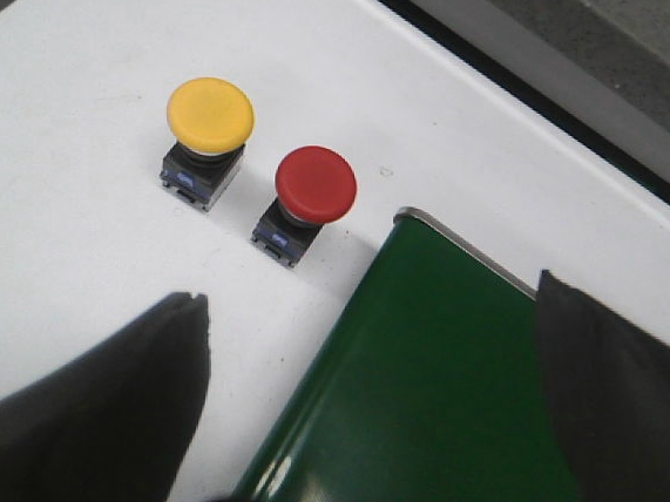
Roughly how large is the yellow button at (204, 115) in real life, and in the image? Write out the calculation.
Physical size: about 3.7 cm
Edges: (168, 115), (254, 115)
Size in pixels = 254 - 168 = 86 px
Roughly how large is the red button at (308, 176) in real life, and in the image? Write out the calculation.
Physical size: about 3.7 cm
Edges: (287, 155), (344, 213)
Size in pixels = sqrt((344 - 287)^2 + (213 - 155)^2) = 81 px
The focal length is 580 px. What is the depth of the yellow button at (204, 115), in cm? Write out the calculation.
Depth = focal length * physical size / size in pixels = 580 * 3.7 / 86 = 25.0 cm
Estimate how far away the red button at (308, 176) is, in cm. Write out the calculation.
Depth = focal length * physical size / size in pixels = 580 * 3.7 / 81 = 26.5 cm
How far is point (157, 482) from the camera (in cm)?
9.1
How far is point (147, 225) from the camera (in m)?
0.304
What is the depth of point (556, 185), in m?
0.402
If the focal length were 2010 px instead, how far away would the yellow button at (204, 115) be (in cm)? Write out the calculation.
Depth = focal length * physical size / size in pixels = 2010 * 3.7 / 86 = 86.5 cm
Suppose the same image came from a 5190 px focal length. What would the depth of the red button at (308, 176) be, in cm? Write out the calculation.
Depth = focal length * physical size / size in pixels = 5190 * 3.7 / 81 = 237.1 cm
